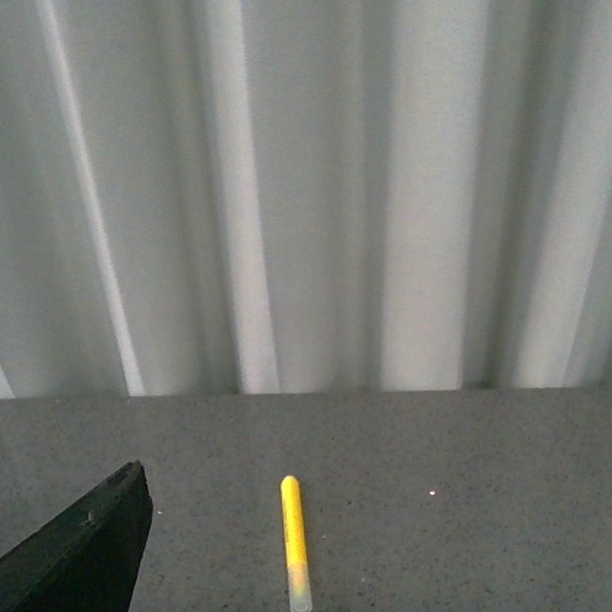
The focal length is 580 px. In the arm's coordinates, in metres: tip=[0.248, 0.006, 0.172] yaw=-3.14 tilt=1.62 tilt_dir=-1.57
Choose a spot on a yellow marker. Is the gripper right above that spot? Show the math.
Yellow marker: at (295, 562)
Spot straight below the gripper: below the image
Error right in the image: about -0.041 m
Error up in the image: about 0.239 m
Image right, in the arm's axes = (cos(yaw), sin(yaw)) = (cos(-3.14), sin(-3.14)) = (-1.000, -0.002)
Image up, in the arm's axes = (-sin(yaw), cos(yaw)) = (0.002, -1.000)
Move = error right * image right + error up * image up = -0.041 * (-1.000, -0.002) + 0.239 * (0.002, -1.000) = (0.041, -0.239) m
New position = tip + move = (0.248, 0.006) + (0.041, -0.239) = (0.289, -0.233) m
Length of the move = sqrt(0.041^2 + (-0.239)^2) = 0.242 m
Lined up (within 0.02 m)? 0.242 >= 0.02, so no
